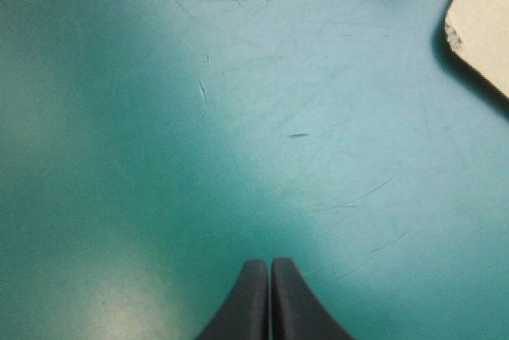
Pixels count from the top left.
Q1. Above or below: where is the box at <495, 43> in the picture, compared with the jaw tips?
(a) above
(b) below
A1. a

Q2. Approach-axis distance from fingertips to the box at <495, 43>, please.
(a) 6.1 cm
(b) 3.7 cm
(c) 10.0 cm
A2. c

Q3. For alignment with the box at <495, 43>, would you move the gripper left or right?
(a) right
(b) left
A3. a

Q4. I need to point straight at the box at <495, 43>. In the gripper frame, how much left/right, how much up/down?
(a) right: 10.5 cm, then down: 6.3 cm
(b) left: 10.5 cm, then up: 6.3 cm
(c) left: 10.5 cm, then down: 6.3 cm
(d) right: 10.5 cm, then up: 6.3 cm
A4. d

